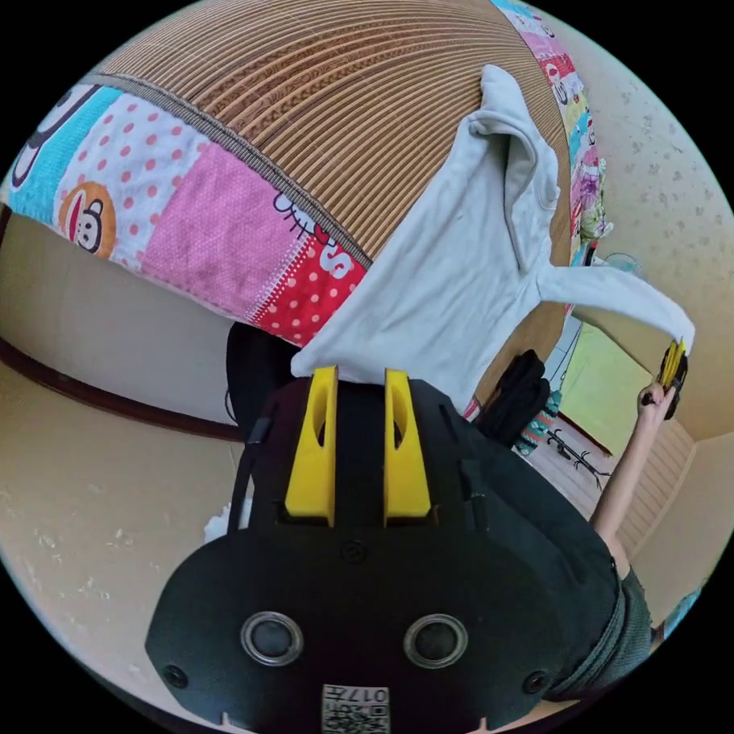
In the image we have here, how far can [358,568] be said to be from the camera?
0.134 ft

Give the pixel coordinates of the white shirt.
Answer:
[449, 263]

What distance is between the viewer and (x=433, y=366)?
0.43m

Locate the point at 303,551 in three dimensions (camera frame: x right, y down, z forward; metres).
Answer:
(-0.016, 0.045, 0.044)

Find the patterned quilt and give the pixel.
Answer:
[216, 230]

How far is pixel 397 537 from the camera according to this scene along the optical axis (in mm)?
47

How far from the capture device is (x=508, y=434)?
0.99 meters

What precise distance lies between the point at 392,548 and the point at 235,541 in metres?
0.04

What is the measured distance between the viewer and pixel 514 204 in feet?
1.12

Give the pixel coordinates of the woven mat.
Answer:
(313,101)

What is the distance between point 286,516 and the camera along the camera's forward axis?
0.192 feet

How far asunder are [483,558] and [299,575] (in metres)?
0.05

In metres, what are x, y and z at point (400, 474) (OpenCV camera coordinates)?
(0.011, 0.036, 0.071)

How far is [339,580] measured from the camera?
38 millimetres

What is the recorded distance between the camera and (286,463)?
0.07 meters
